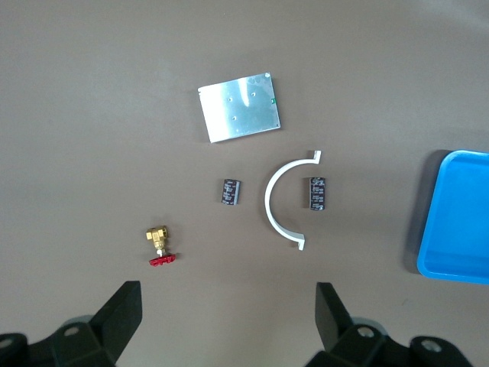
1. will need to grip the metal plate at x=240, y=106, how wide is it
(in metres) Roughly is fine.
0.13
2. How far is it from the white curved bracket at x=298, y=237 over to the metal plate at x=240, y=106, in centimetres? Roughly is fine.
28
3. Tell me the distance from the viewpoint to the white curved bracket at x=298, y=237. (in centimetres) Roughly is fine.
59
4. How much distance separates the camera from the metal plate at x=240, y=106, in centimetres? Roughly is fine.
53
